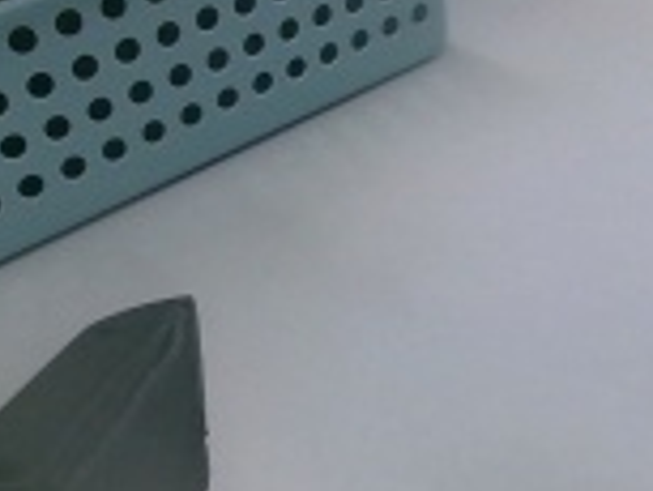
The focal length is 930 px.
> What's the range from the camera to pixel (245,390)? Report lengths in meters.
0.261
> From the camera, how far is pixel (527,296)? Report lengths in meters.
0.269
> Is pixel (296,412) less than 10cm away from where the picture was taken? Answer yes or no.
no
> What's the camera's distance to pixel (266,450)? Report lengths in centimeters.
24.2
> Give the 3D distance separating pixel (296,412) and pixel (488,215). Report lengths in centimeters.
9.7
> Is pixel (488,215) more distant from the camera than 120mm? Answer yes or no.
yes
